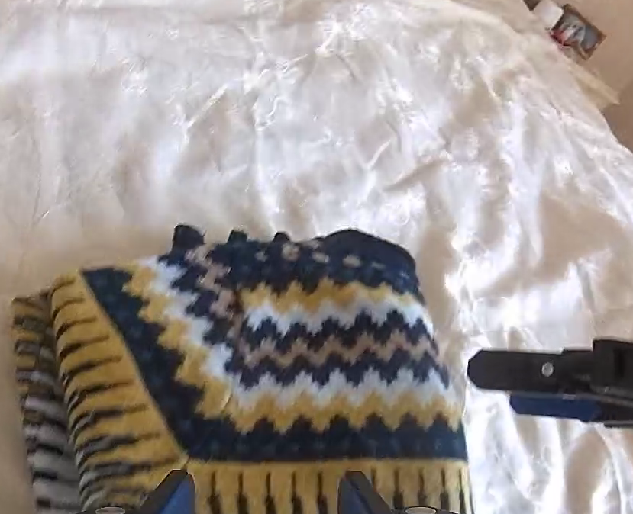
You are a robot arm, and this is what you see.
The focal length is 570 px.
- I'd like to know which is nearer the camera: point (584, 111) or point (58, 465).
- point (58, 465)
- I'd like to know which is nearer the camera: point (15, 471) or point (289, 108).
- point (15, 471)
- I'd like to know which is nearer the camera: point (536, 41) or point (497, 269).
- point (497, 269)
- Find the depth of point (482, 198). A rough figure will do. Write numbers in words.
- fifty-eight centimetres
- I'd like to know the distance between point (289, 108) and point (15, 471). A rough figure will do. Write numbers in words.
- thirty-nine centimetres
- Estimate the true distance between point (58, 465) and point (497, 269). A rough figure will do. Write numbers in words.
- forty-two centimetres
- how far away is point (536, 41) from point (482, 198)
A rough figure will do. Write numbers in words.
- one hundred centimetres
